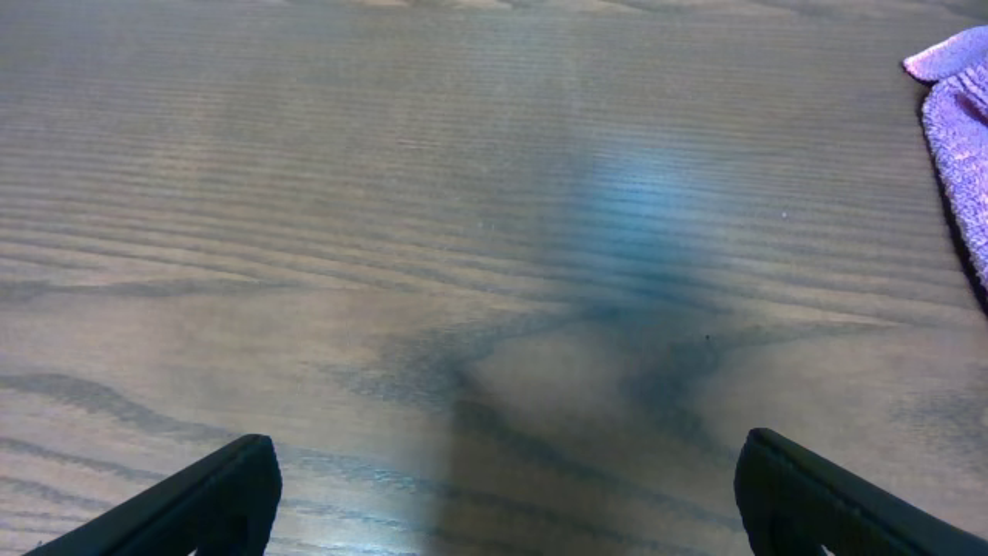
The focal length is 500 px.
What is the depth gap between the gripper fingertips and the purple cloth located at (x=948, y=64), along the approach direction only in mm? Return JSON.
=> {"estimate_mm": 204}
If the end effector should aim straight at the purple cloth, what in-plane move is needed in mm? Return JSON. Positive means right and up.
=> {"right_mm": 228, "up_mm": 59}
